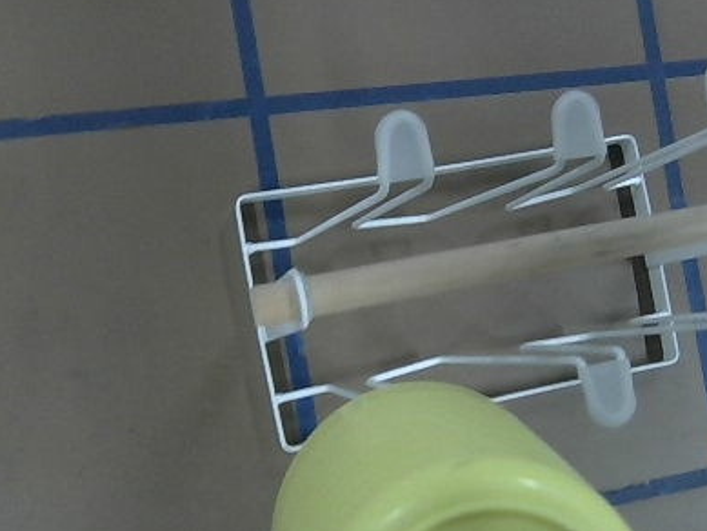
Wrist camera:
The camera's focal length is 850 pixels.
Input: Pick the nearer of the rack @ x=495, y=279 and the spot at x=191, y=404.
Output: The rack @ x=495, y=279, by the look of it.
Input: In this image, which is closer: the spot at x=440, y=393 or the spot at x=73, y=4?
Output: The spot at x=440, y=393, I think.
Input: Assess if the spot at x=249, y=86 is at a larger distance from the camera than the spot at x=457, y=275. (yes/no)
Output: Yes.
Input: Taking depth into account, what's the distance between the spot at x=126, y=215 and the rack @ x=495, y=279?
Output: Looks like 22.5 centimetres.
